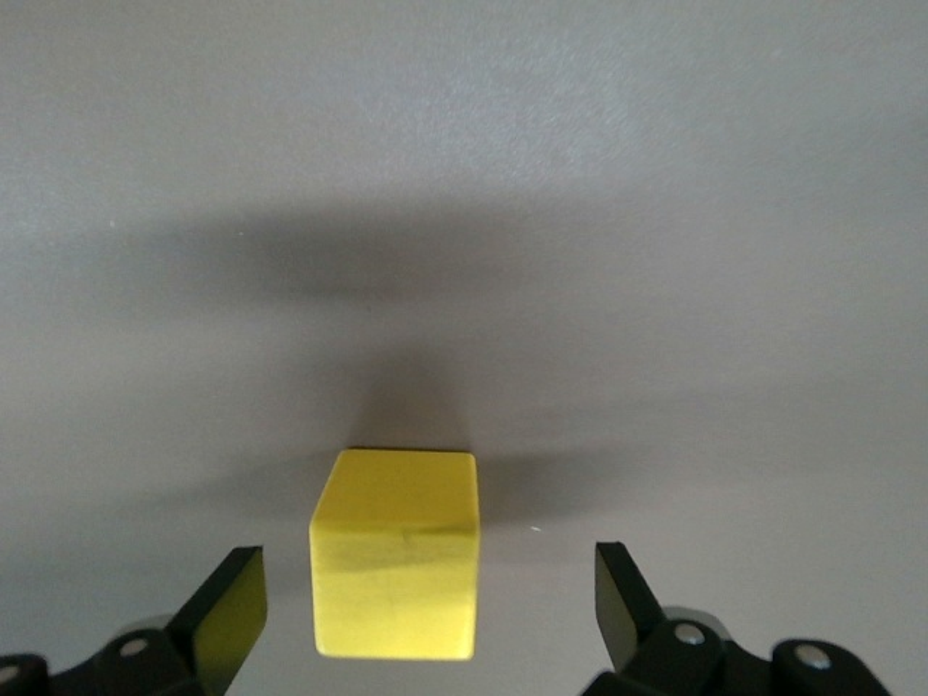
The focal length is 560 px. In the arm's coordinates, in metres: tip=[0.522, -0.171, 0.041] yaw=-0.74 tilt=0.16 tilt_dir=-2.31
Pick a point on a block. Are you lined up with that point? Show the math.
Block: pixel (395, 528)
Going straight down, the gripper lands at: (430, 554)
Error right in the image ≈ -0.010 m
Error up in the image ≈ 0.009 m
Image right, in the arm's axes = (cos(yaw), sin(yaw)) = (cos(-0.74), sin(-0.74)) = (0.738, -0.674)
Image up, in the arm's axes = (-sin(yaw), cos(yaw)) = (0.674, 0.738)
Move = error right × image right + error up × image up = -0.010 × (0.738, -0.674) + 0.009 × (0.674, 0.738) = (-0.001, 0.013) m
New position = tip + move = (0.522, -0.171) + (-0.001, 0.013) = (0.521, -0.158) m
Distance to move = √((-0.001)² + 0.013²) = 0.013 m
Lined up (within 0.02 m)? 0.013 < 0.02, so yes
